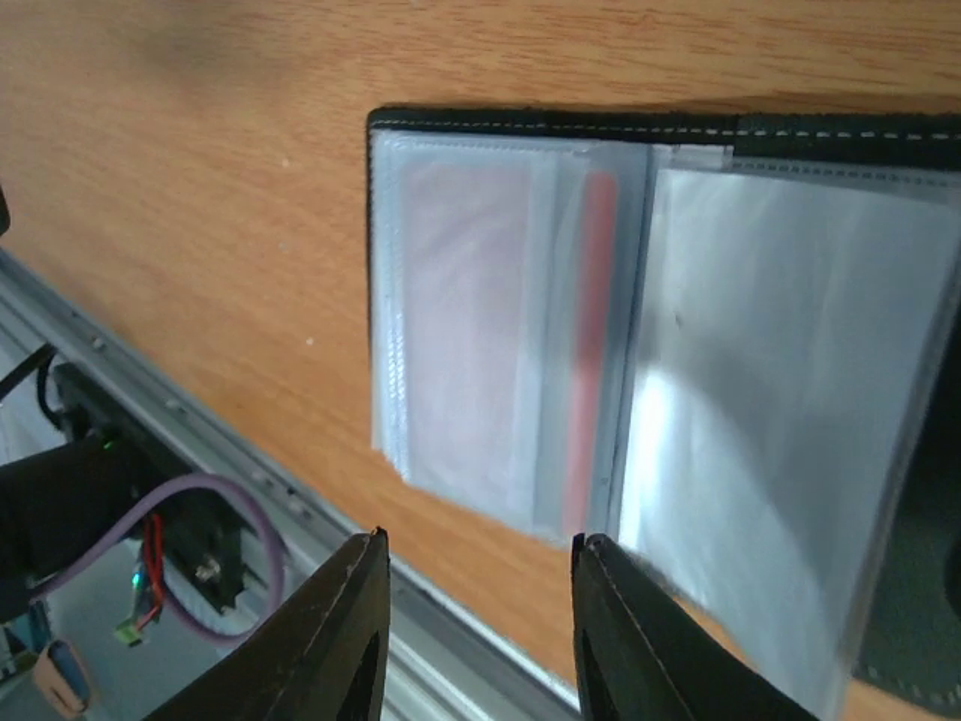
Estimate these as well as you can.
Sideways and up-down adjustment to point the claw at the black bifold card holder seen at (662, 331)? -> Just 3.6 cm to the right and 2.6 cm up.
By how much should the gripper move forward to bring its tips level with the black bifold card holder seen at (662, 331)? -> Close to 3.6 cm.
